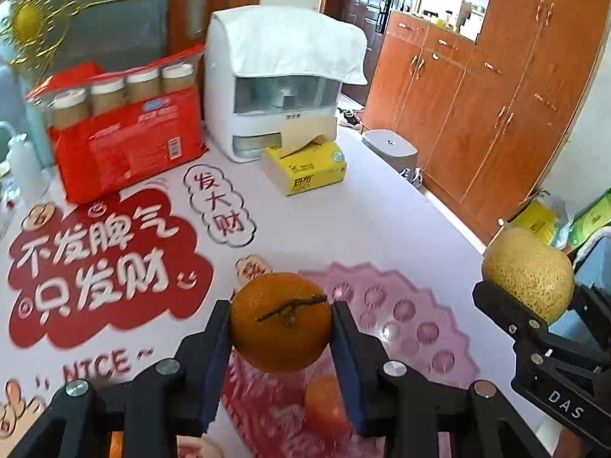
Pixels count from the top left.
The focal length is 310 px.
**Could you tell me the width of the large orange at pixel (287, 341)?**
It measures about 34 millimeters.

**How far would I have to move to get from the large orange at pixel (287, 341) to the scalloped pink plastic fruit dish at pixel (419, 332) in a straight line?**
My estimate is 320 millimeters.

**Range to the scalloped pink plastic fruit dish?**
347 millimeters.

